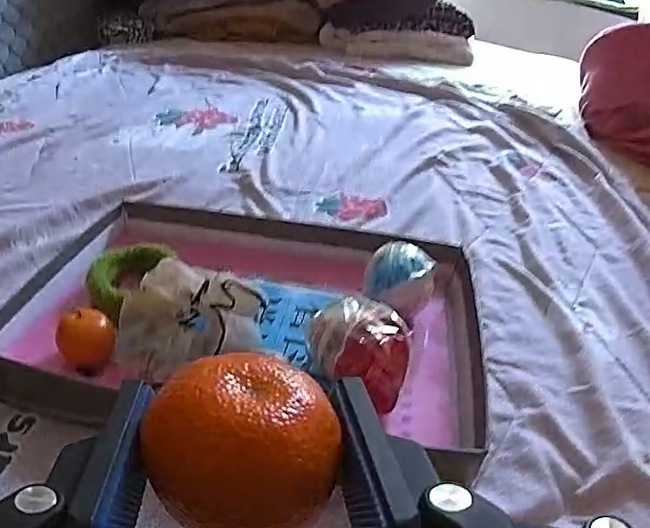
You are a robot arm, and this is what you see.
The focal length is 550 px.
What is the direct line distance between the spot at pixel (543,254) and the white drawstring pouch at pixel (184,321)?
The distance separating the spot at pixel (543,254) and the white drawstring pouch at pixel (184,321) is roughly 34.8 cm.

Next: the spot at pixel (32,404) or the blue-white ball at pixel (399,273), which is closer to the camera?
Between the spot at pixel (32,404) and the blue-white ball at pixel (399,273), the one closer to the camera is the spot at pixel (32,404).

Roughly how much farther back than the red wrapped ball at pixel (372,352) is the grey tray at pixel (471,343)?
Measured from the camera, the grey tray at pixel (471,343) sits behind the red wrapped ball at pixel (372,352) by 5.4 cm.

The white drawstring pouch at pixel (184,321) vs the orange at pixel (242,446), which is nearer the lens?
Of the white drawstring pouch at pixel (184,321) and the orange at pixel (242,446), the camera is closer to the orange.

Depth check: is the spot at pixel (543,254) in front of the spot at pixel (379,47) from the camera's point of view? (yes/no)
yes

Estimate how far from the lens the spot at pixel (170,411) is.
The camera is separated from the spot at pixel (170,411) by 9.5 cm.

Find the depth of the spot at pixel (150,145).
The camera is separated from the spot at pixel (150,145) by 64.0 cm.

